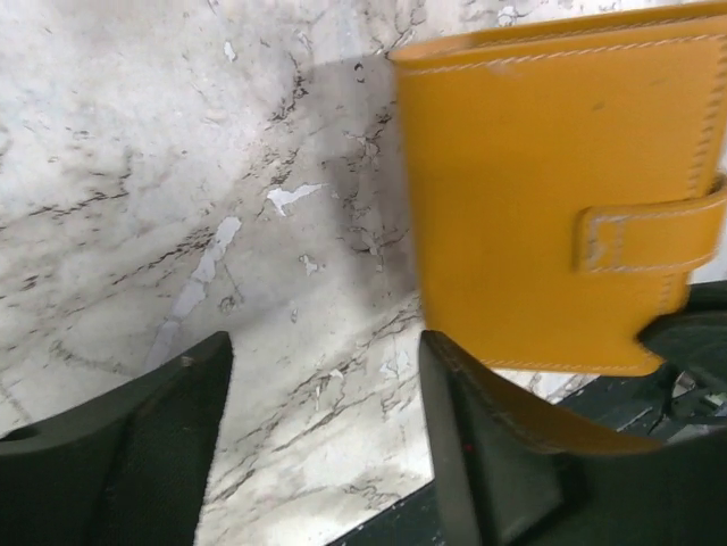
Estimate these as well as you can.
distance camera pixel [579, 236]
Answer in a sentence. Seen from the camera, pixel [579, 236] lies at a depth of 13.2 cm.
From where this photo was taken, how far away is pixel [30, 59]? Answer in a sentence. In camera coordinates, pixel [30, 59] has a depth of 10.8 cm.
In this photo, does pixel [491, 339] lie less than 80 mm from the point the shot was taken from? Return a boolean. False
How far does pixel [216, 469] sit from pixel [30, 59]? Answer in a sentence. The direct distance between pixel [30, 59] and pixel [216, 469] works out to 14.4 cm.
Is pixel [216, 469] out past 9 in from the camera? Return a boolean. False
